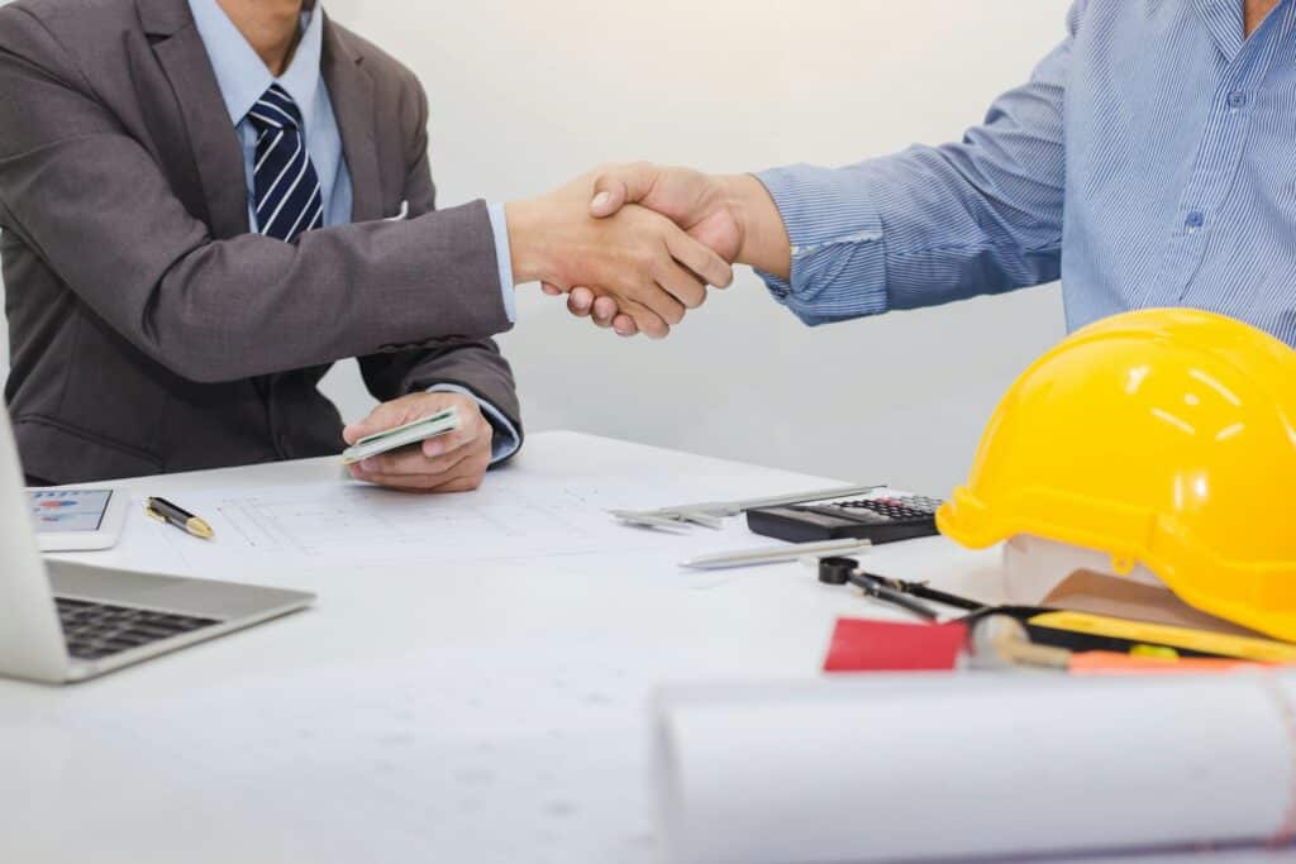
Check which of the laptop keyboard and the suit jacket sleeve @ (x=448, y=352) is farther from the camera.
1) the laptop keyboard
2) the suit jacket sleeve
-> 2) the suit jacket sleeve
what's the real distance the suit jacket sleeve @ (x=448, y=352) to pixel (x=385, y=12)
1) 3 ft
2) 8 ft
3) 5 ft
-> 1) 3 ft
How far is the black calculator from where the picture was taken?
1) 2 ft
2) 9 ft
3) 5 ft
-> 3) 5 ft
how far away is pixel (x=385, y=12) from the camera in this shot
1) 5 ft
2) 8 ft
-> 2) 8 ft
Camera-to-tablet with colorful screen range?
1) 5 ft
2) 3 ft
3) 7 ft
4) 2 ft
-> 1) 5 ft
